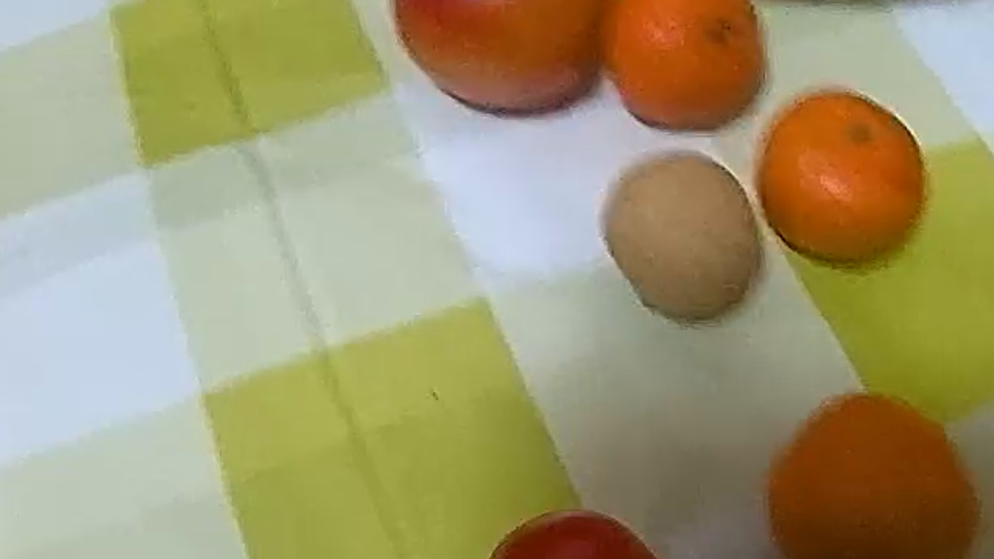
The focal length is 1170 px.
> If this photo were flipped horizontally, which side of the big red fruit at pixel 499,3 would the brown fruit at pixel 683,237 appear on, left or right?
left
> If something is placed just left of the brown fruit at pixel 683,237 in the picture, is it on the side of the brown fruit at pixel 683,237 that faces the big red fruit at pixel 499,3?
yes
